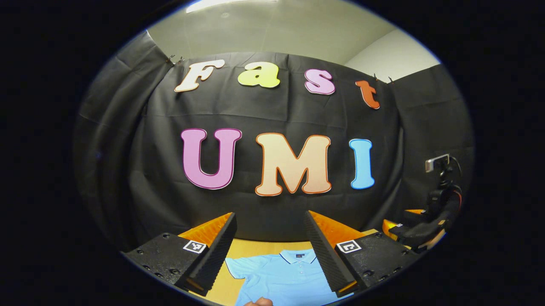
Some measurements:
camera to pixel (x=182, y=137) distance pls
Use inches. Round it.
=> 22 inches.
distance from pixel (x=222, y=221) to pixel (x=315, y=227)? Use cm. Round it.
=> 9 centimeters.
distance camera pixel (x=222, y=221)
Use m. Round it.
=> 0.12 meters.
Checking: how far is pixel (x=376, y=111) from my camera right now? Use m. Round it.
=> 0.61 meters.
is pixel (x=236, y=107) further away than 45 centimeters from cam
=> Yes.
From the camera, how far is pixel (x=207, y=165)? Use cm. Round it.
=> 56 centimeters.
